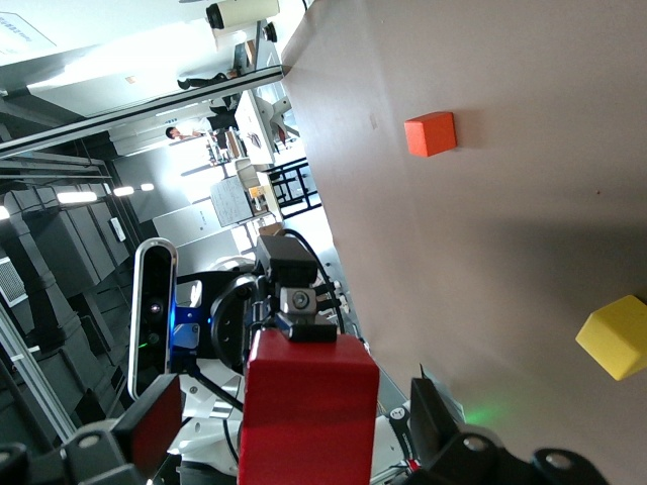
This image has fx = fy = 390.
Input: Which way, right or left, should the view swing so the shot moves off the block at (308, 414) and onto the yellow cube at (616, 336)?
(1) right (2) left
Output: 1
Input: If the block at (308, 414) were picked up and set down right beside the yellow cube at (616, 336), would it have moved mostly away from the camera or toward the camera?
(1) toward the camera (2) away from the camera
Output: 2
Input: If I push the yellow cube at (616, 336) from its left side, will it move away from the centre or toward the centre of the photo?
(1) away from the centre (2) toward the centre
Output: 1
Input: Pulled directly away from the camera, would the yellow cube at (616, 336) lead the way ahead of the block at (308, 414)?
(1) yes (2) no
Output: 1
